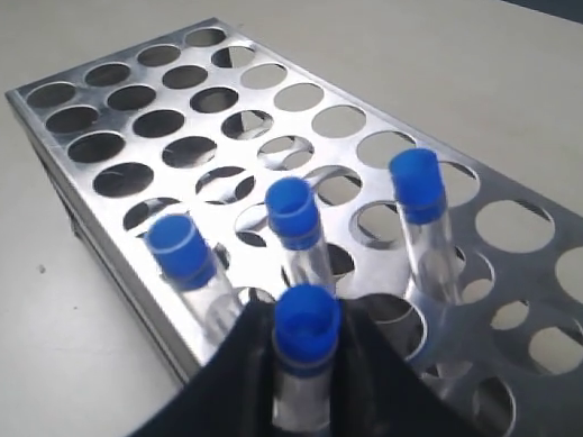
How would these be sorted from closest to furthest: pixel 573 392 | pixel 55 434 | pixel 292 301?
pixel 292 301 → pixel 573 392 → pixel 55 434

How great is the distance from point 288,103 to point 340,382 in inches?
6.26

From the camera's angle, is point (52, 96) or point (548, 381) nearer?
point (548, 381)

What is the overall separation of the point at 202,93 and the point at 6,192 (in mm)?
171

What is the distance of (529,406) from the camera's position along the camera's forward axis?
0.122 metres

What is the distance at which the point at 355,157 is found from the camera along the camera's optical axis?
19.2 centimetres

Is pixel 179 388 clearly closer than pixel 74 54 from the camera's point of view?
Yes

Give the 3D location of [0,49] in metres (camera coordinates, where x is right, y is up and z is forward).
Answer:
(-0.263, 0.153, 0.507)

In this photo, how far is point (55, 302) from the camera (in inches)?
10.67

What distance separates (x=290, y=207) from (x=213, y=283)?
0.027 metres

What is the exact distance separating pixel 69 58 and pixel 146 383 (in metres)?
0.347

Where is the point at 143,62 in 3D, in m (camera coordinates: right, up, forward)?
(-0.072, 0.076, 0.268)

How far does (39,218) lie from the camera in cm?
31.9

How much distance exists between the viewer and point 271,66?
24.9 centimetres

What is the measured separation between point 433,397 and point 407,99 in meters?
0.323

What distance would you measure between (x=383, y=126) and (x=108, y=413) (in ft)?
0.507

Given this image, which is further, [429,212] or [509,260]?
[509,260]

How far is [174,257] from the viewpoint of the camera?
0.121m

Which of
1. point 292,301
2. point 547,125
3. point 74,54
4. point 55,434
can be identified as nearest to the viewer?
point 292,301

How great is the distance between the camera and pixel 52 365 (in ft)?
0.803

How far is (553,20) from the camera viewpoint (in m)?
0.449

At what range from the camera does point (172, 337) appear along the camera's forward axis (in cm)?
15.6

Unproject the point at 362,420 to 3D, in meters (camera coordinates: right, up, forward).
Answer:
(0.010, -0.028, 0.079)
